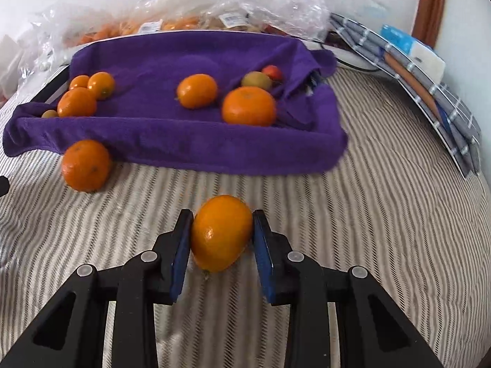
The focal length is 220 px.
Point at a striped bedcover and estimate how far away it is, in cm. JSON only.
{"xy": [396, 210], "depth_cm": 12.6}
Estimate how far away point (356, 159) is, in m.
0.161
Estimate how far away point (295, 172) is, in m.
0.144
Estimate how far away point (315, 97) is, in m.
0.175
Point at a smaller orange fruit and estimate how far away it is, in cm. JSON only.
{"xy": [197, 90], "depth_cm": 18.0}
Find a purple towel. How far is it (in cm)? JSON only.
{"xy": [143, 125], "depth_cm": 13.6}
